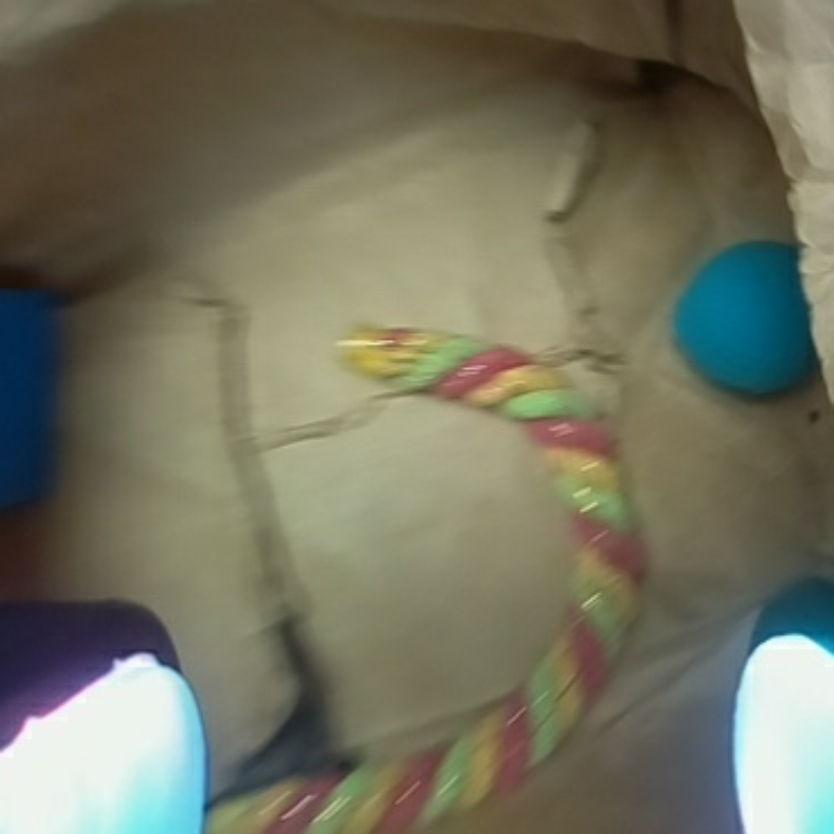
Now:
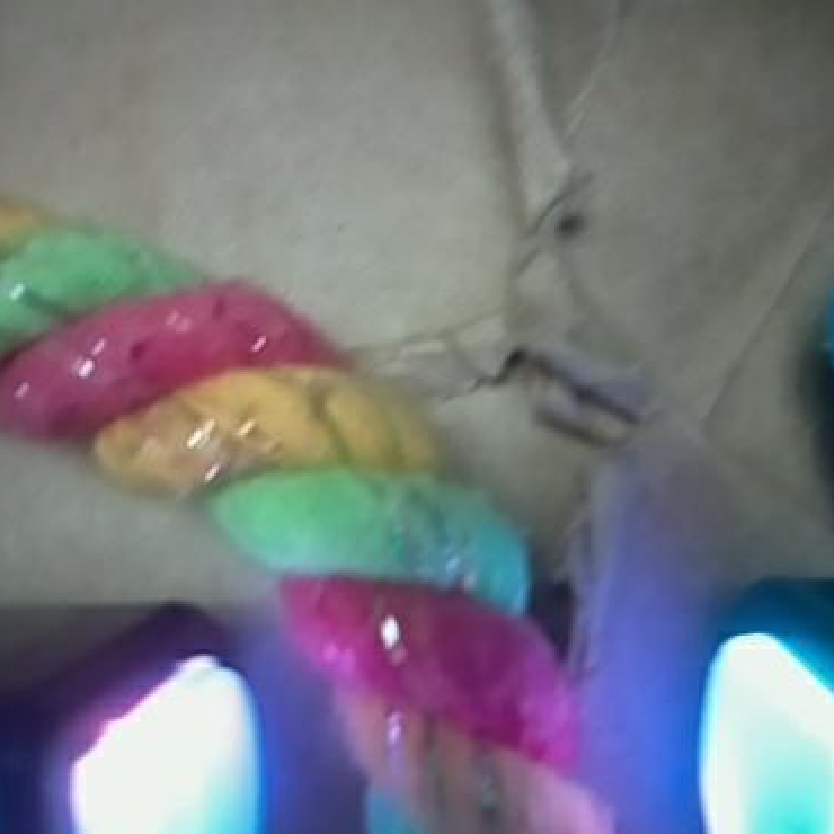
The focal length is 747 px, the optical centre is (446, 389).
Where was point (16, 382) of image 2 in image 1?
[443, 381]
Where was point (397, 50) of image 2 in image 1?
[527, 255]
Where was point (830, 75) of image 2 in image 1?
[675, 237]
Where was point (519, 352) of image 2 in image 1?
[580, 350]
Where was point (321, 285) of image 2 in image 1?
[515, 337]
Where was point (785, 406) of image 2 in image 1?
[670, 353]
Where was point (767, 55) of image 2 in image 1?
[651, 235]
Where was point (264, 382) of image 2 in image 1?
[516, 371]
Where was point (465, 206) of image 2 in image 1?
[557, 304]
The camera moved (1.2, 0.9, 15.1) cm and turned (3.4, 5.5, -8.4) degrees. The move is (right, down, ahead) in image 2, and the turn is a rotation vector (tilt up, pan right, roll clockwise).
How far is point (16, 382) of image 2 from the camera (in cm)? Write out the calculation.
Same point in image 1: (443, 381)
Lens distortion: too large to triangulate
Depth ≈ 5.2 cm
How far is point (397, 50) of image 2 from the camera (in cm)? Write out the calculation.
Same point in image 1: (527, 255)
Lens distortion: small
With the camera's turn undone = (527, 255) rotated by (-3.4, -5.5, 8.4) degrees = (470, 309)
Parallax in y = 309 - 50 = 259 px
Pixels from centre = 309 - 389 = -80 px
Depth = (focal length * move down - pixels from centre * move ahead) / parallax = (747 * 0.9 - (-80) * 15.1) / 259 = (672.3 - (-1208)) / 259 = 1880.3 / 259 = 7.3 cm
